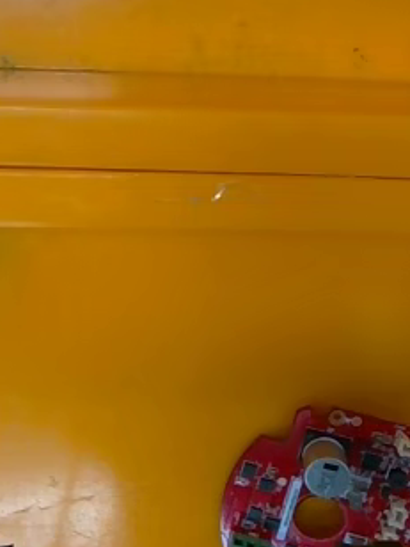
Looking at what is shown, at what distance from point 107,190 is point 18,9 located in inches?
3.36

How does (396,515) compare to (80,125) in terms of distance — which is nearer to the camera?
(80,125)

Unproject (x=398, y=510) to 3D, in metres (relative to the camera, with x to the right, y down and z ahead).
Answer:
(0.071, 0.087, 0.263)

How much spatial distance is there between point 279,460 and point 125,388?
6.5cm

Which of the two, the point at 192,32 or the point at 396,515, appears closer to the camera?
the point at 192,32

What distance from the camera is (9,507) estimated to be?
0.274 m

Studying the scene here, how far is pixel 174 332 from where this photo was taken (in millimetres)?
253

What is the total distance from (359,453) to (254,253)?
8.5 cm

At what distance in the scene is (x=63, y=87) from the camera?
0.195 meters

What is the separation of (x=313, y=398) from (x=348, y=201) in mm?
112

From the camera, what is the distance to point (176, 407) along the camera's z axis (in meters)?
0.263

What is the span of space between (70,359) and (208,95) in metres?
0.112

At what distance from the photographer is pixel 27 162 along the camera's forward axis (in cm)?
16.6

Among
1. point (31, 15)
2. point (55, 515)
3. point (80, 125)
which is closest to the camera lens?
point (80, 125)

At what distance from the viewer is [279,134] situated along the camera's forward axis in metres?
0.167

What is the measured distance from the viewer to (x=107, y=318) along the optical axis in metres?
0.250

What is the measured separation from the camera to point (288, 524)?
0.900 ft

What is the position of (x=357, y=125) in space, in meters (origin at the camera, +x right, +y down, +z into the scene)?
(0.037, -0.036, 0.168)

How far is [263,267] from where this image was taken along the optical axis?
247mm

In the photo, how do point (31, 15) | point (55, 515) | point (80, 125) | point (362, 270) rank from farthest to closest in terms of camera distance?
point (55, 515) > point (362, 270) > point (31, 15) > point (80, 125)

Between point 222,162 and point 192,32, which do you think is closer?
point 222,162

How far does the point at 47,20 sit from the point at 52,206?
3.16 inches

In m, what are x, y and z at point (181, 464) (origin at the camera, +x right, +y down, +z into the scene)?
(-0.009, 0.073, 0.272)
